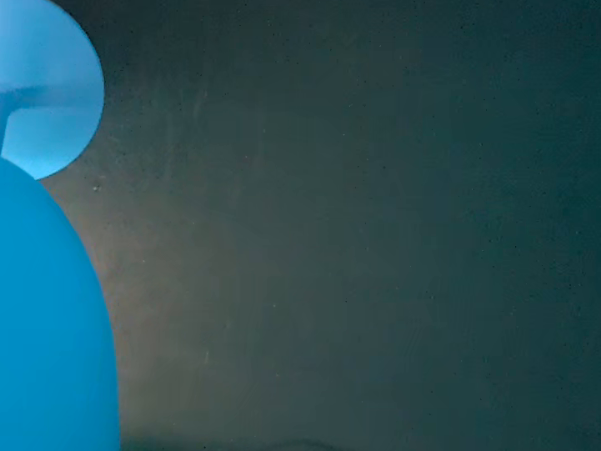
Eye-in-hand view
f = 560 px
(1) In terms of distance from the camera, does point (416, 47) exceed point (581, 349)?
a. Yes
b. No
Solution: b. No
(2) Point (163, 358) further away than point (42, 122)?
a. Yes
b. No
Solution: a. Yes
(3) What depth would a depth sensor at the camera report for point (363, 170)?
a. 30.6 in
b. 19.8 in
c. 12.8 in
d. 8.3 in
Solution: c. 12.8 in
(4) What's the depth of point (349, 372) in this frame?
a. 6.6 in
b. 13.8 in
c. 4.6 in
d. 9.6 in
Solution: b. 13.8 in
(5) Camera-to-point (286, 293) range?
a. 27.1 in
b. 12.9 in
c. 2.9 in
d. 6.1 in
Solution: b. 12.9 in
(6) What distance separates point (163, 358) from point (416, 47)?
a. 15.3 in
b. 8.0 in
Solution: b. 8.0 in
